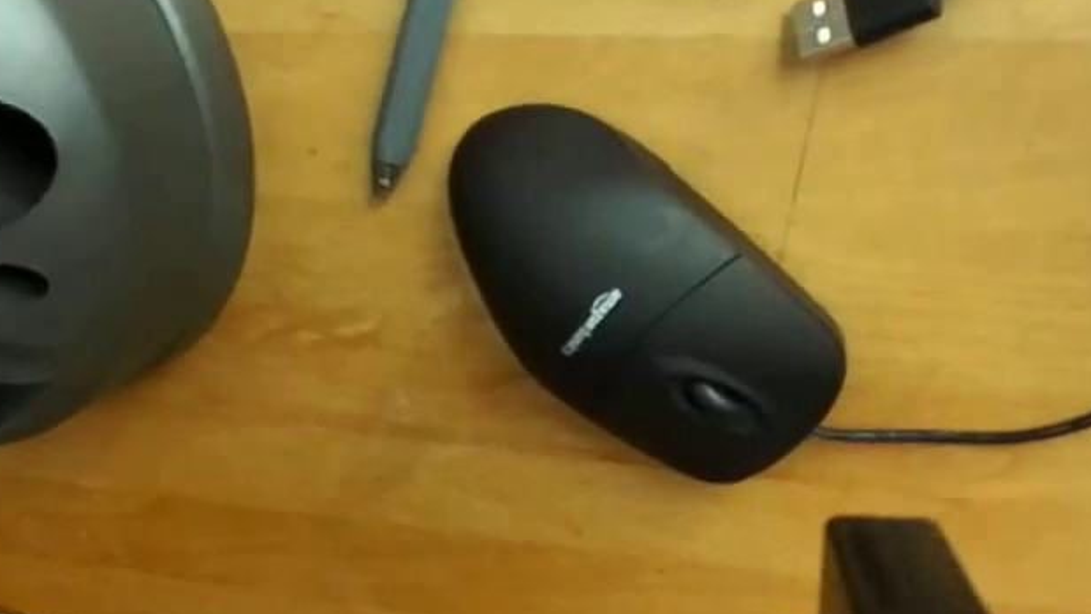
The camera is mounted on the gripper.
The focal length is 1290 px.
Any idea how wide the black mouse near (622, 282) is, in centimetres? Approximately 5.8 cm
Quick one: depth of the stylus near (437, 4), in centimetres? Approximately 28.9 cm
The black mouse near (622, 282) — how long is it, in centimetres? Approximately 10.5 cm
